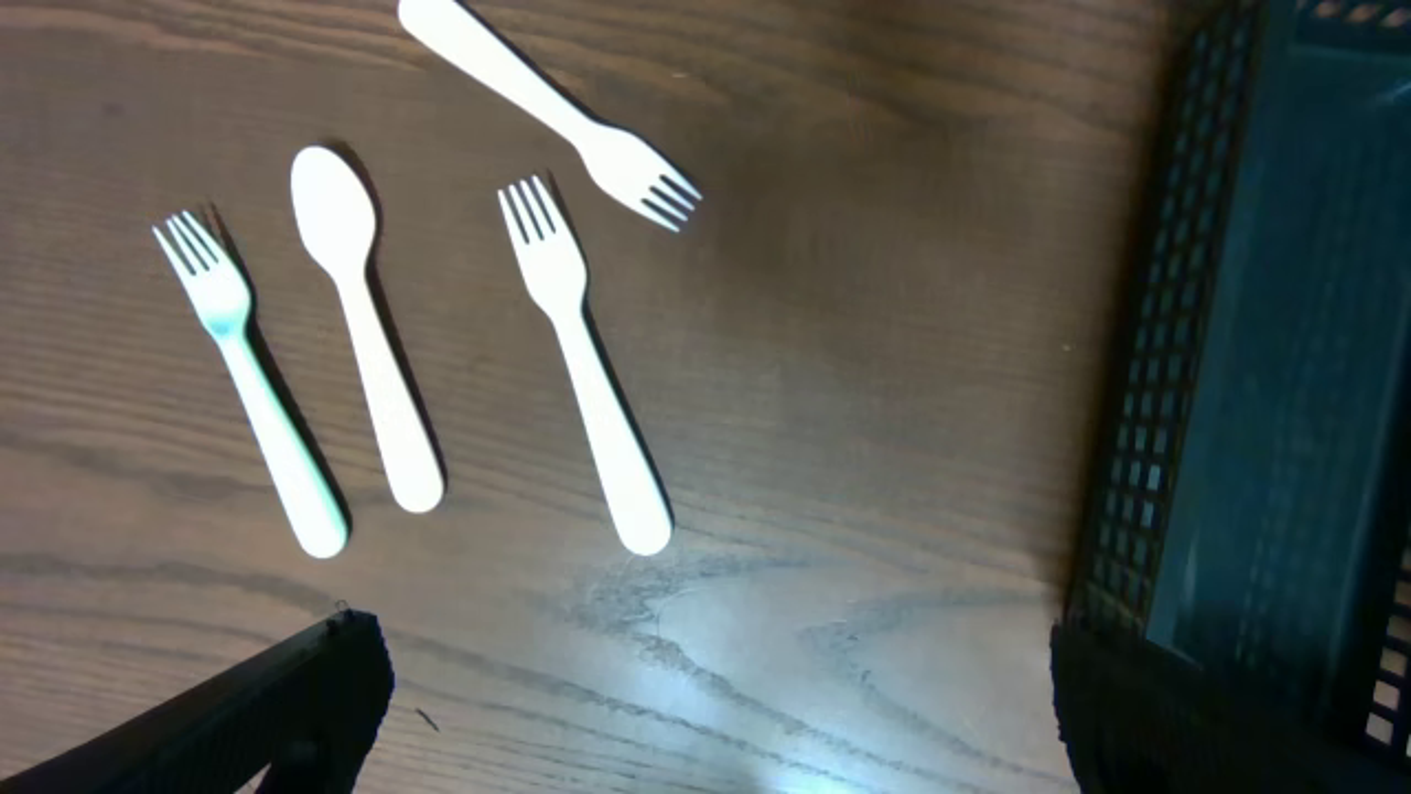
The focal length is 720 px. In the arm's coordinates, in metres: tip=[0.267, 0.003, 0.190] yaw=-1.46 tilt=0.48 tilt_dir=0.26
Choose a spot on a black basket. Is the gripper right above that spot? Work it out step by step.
Black basket: at (1246, 526)
Where the gripper would land: (744, 490)
Offset right in the image ≈ 0.196 m
Offset up in the image ≈ -0.010 m
Image right, in the arm's axes = (cos(yaw), sin(yaw)) = (cos(-1.46), sin(-1.46)) = (0.111, -0.994)
Image up, in the arm's axes = (-sin(yaw), cos(yaw)) = (0.994, 0.111)
Move = offset right × image right + offset up × image up = 0.196 × (0.111, -0.994) + (-0.010) × (0.994, 0.111) = (0.012, -0.196) m
New position = tip + move = (0.267, 0.003) + (0.012, -0.196) = (0.279, -0.193) m
Distance to move = √(0.012² + (-0.196)²) = 0.196 m
Lined up (within 0.02 m)? 0.196 ≥ 0.02, so no
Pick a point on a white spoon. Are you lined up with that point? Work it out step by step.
White spoon: at (336, 217)
Where the gripper would land: (744, 490)
Offset right in the image ≈ -0.178 m
Offset up in the image ≈ 0.114 m
Image right, in the arm's axes = (cos(yaw), sin(yaw)) = (cos(-1.46), sin(-1.46)) = (0.111, -0.994)
Image up, in the arm's axes = (-sin(yaw), cos(yaw)) = (0.994, 0.111)
Move = offset right × image right + offset up × image up = -0.178 × (0.111, -0.994) + 0.114 × (0.994, 0.111) = (0.094, 0.190) m
New position = tip + move = (0.267, 0.003) + (0.094, 0.190) = (0.361, 0.193) m
Distance to move = √(0.094² + 0.190²) = 0.212 m
Lined up (within 0.02 m)? 0.212 ≥ 0.02, so no
